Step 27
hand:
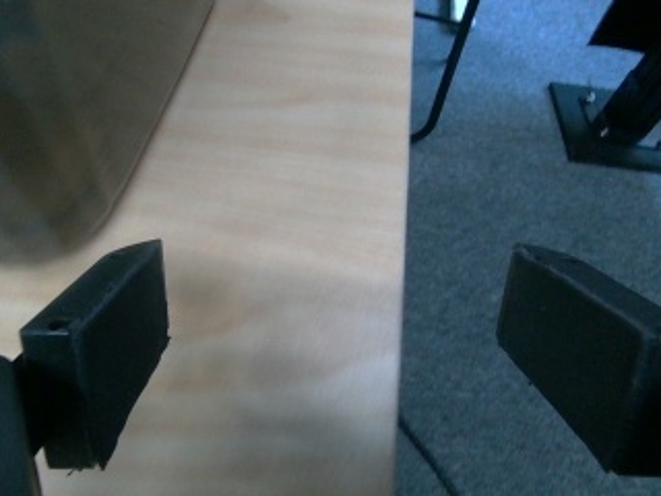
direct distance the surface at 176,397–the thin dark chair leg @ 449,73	1.072 meters
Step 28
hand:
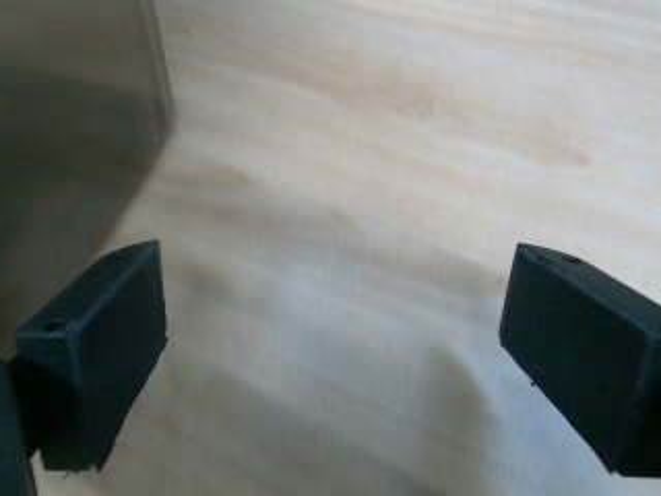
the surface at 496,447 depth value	0.106 meters
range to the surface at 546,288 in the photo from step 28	0.087 meters
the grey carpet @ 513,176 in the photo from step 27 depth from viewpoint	1.076 meters
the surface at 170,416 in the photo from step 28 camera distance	0.106 meters
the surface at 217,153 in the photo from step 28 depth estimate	0.152 meters
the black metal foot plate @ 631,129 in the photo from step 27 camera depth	1.159 meters
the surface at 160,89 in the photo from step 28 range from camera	0.166 meters
